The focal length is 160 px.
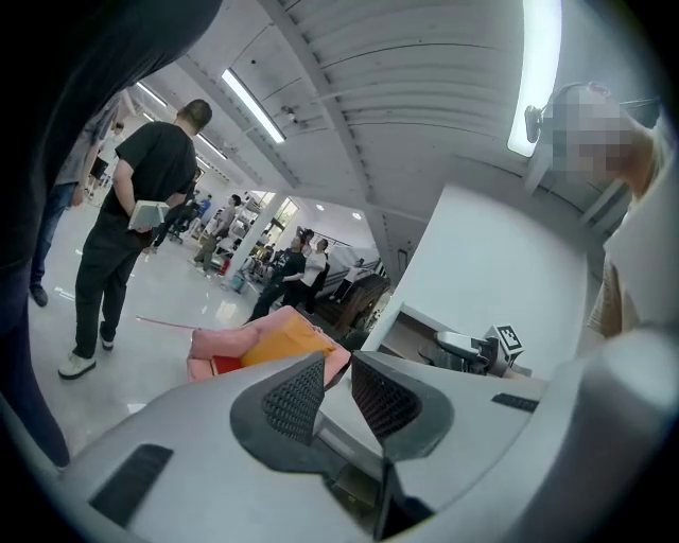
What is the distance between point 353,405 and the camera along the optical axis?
0.720 meters

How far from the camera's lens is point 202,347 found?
64.4 centimetres

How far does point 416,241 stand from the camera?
10.148 ft

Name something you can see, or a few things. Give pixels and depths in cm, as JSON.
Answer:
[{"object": "book", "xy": [225, 365], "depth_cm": 70.6}]

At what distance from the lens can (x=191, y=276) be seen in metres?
2.265

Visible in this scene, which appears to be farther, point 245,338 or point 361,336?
point 361,336

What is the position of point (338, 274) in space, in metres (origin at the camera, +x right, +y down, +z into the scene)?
(-0.014, 0.055, 4.965)

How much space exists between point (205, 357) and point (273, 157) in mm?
3650

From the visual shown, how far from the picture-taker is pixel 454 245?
96.6 cm

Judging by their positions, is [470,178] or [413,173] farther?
[413,173]

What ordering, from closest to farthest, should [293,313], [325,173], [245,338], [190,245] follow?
[245,338] → [293,313] → [325,173] → [190,245]

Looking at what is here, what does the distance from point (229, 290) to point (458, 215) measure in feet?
12.253

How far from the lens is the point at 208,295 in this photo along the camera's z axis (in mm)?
2161

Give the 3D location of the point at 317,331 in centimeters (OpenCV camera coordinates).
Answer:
(-15.0, 40.9, 106.7)

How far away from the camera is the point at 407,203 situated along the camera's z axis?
2290mm

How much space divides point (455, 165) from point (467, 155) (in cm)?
19.0

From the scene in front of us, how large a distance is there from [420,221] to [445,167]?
2.978 feet

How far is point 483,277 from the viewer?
0.822m
